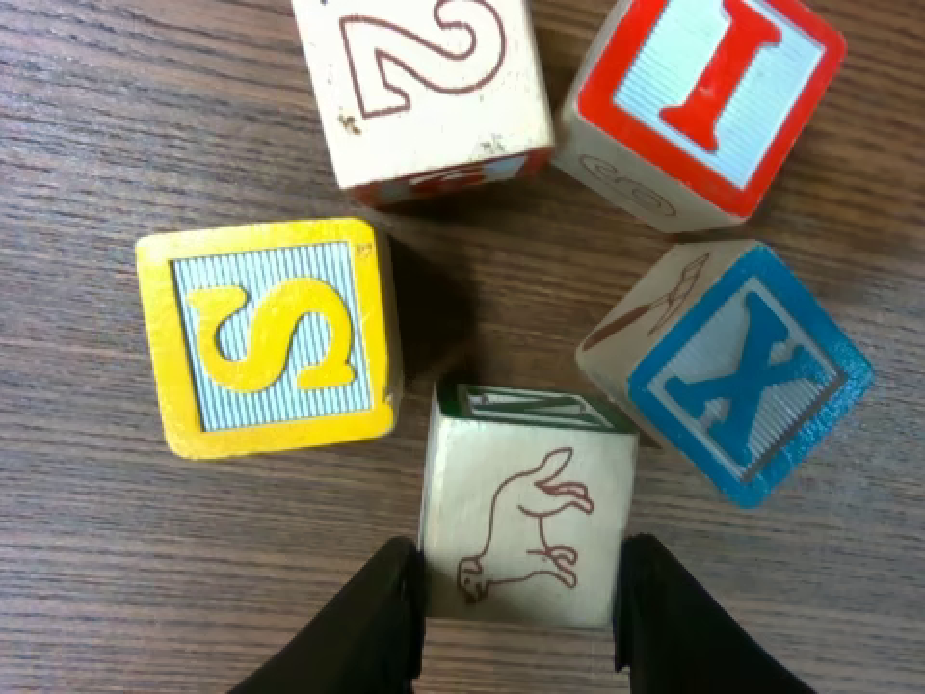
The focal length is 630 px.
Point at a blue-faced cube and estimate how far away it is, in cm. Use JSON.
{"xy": [719, 355], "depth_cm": 9.0}
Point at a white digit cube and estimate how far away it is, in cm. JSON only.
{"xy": [422, 66], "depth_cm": 7.9}
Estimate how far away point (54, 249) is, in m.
0.103
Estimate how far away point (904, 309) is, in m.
0.127
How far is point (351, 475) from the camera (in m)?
0.115
